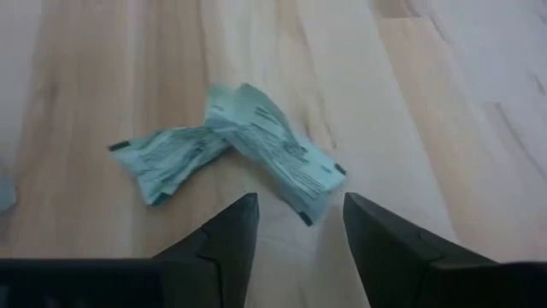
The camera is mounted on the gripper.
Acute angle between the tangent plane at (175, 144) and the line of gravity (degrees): 62
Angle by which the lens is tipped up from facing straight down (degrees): 23
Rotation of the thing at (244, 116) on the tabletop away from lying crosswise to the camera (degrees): 39
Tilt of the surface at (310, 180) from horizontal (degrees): 15
